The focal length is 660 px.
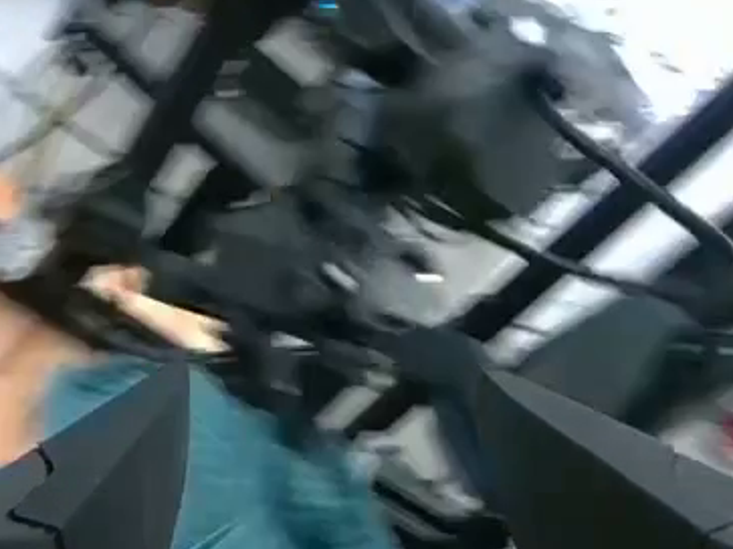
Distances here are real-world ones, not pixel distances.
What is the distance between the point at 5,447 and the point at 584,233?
1.805 feet

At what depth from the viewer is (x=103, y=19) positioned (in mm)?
985

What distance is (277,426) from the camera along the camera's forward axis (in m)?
0.335

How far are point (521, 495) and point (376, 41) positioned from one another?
28.3cm

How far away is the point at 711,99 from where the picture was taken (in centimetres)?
58.4

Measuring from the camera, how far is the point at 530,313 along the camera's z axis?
695 mm

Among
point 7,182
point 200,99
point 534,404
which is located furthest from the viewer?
point 7,182

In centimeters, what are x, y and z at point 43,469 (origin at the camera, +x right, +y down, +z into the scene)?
(-3.4, 2.1, 6.4)

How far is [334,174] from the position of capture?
333 mm

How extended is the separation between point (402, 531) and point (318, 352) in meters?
0.581

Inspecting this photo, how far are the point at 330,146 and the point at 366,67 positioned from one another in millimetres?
45

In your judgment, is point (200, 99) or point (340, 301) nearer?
point (340, 301)

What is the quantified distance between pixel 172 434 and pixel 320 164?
10.21 inches

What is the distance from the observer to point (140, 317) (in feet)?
2.354

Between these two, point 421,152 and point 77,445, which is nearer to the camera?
point 77,445

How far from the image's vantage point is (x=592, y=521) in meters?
0.078

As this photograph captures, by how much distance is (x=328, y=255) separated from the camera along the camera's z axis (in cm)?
31.3

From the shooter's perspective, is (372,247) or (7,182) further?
(7,182)

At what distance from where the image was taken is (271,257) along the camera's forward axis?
30.3 centimetres

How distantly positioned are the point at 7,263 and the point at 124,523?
0.640 metres

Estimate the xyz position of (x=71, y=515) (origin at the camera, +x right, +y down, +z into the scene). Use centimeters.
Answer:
(-2.7, 2.2, 5.7)

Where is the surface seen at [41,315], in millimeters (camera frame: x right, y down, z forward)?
(-334, 43, 633)

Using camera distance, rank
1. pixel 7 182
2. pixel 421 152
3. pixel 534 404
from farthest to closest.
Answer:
pixel 7 182 → pixel 421 152 → pixel 534 404
